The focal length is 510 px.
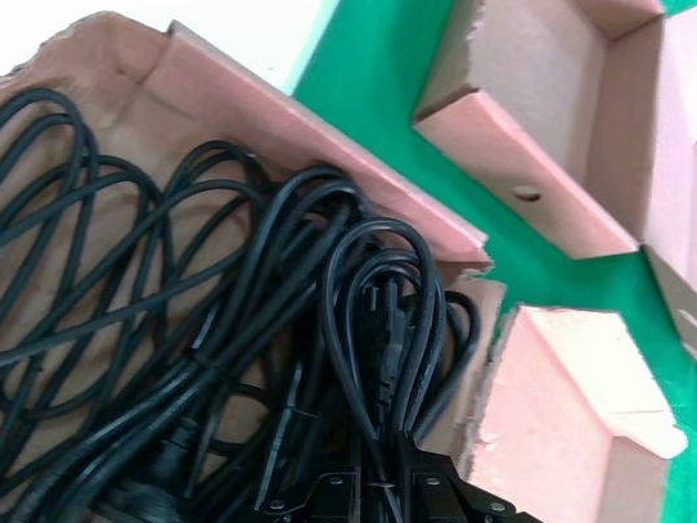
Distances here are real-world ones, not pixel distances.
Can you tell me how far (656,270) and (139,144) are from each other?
1.133 ft

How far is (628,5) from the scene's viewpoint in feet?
1.42

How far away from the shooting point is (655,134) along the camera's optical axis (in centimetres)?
37.6

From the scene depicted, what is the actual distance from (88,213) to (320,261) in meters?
0.09

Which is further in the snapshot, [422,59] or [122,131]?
[422,59]

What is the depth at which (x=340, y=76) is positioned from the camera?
29.0cm

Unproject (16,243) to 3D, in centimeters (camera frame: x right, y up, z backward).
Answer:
(-12.0, 0.6, -18.4)

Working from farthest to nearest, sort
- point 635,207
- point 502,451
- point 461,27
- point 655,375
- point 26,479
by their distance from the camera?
point 655,375
point 635,207
point 461,27
point 502,451
point 26,479

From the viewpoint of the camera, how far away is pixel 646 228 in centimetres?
34.2

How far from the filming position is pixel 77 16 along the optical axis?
226 millimetres

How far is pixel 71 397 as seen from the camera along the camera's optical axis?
0.19m

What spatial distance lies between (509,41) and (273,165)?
0.24 meters

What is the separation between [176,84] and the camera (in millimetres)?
210

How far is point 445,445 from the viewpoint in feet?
0.80

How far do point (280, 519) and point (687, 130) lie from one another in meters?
0.58

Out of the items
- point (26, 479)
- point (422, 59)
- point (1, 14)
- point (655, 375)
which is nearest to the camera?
point (26, 479)

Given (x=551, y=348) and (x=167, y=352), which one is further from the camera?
(x=551, y=348)

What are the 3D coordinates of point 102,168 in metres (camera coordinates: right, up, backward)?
(-0.100, 0.038, -0.207)

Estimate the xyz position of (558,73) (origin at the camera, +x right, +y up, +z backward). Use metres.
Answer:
(0.174, 0.155, -0.411)

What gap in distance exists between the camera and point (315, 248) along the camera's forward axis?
20.8 cm

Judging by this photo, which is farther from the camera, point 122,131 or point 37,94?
point 122,131

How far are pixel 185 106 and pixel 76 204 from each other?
6.3 cm

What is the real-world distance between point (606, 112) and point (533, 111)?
89 mm
